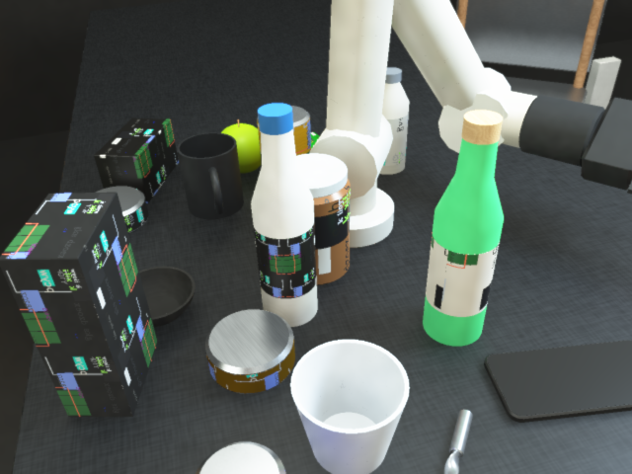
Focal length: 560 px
What's the straight distance from the box seen at (138, 156) over to the phone seen at (579, 381)? (in metres) A rough figure will do.

0.60 m.

Where along the depth axis is the box seen at (138, 156), counting from the camera? (in metres) A rough figure will do.

0.77 m.

For the log: distance between the surface at (359, 145) and the can seen at (250, 351)? (in metres) A rough figure will do.

0.26 m.

how far away is the can seen at (250, 351) from the camera in this shot
(in metres) A rough figure will do.

0.52 m.

Which is nearest the camera out of the phone seen at (579, 381) and the surface at (359, 145)?

The phone seen at (579, 381).

What's the depth to the surface at (398, 218)? (in metres) A rough figure will do.

0.75 m.

please estimate depth for the surface at (339, 158)
(in metres) A rough figure will do.

0.64 m.

